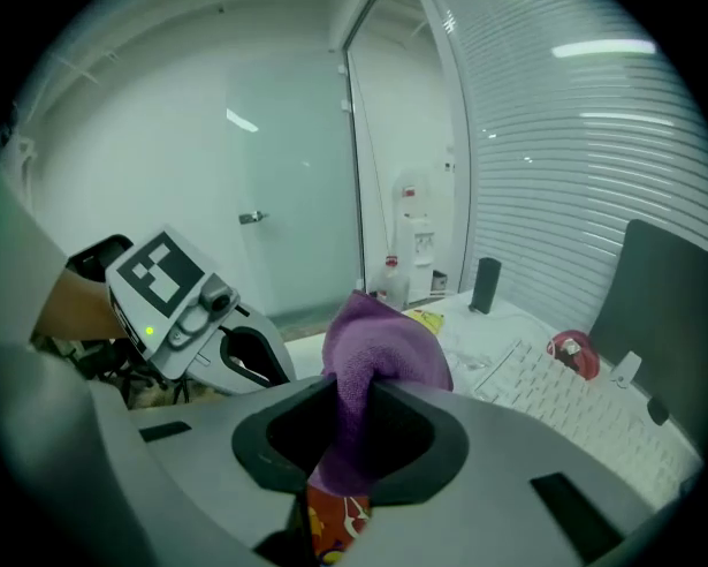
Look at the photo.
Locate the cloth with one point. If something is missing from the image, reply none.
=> [377, 348]
